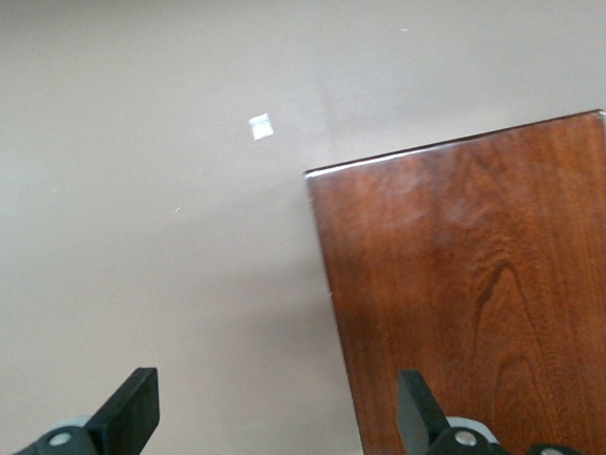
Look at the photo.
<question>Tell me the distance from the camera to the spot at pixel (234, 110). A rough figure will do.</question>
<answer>55 centimetres</answer>
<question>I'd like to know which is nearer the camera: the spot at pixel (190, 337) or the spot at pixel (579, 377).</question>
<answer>the spot at pixel (579, 377)</answer>
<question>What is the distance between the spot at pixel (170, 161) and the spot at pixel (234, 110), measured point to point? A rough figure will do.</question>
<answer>11 centimetres</answer>
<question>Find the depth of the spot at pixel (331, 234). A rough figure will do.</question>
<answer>36 centimetres</answer>
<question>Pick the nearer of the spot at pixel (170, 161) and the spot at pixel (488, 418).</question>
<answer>the spot at pixel (488, 418)</answer>
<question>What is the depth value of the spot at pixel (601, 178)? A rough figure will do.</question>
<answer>34 centimetres</answer>
